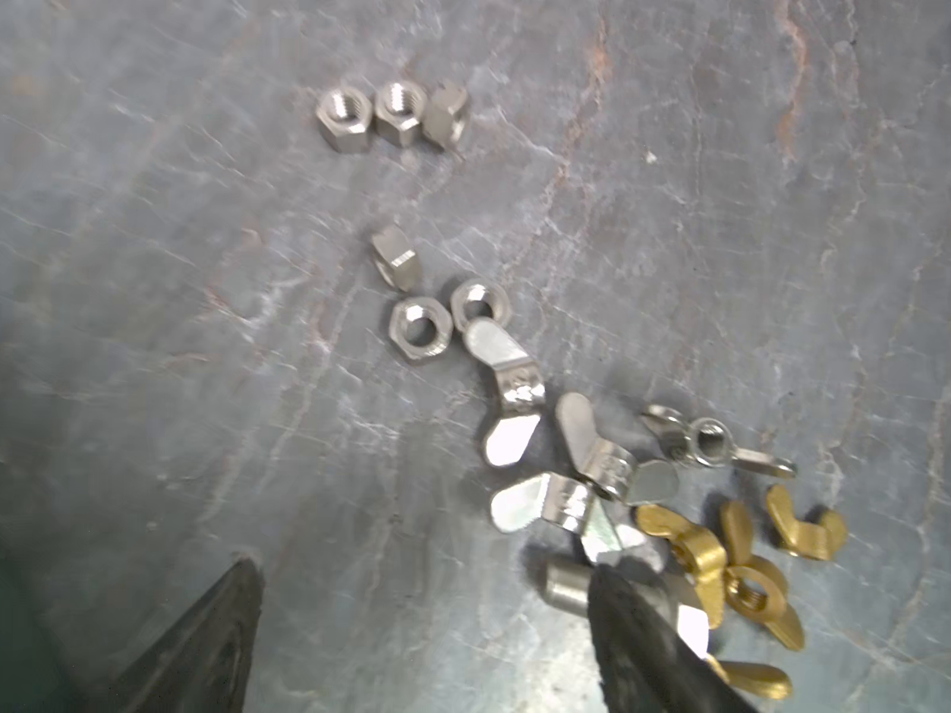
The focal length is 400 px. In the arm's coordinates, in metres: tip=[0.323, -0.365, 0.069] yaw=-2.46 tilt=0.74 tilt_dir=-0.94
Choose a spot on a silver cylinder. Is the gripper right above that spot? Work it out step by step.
Silver cylinder: pixel (565, 583)
Spot straight below the gripper: (415, 539)
Error right in the image ~ 0.050 m
Error up in the image ~ -0.012 m
Image right, in the arm's axes = (cos(yaw), sin(yaw)) = (cos(-2.46), sin(-2.46)) = (-0.777, -0.630)
Image up, in the arm's axes = (-sin(yaw), cos(yaw)) = (0.630, -0.777)
Move = error right * image right + error up * image up = 0.050 * (-0.777, -0.630) + (-0.012) * (0.630, -0.777) = (-0.046, -0.022) m
Goal = tip + move = (0.323, -0.365) + (-0.046, -0.022) = (0.277, -0.387) m
Distance to move = sqrt((-0.046)**2 + (-0.022)**2) = 0.051 m
Lined up (within 0.02 m)? 0.051 >= 0.02, so no
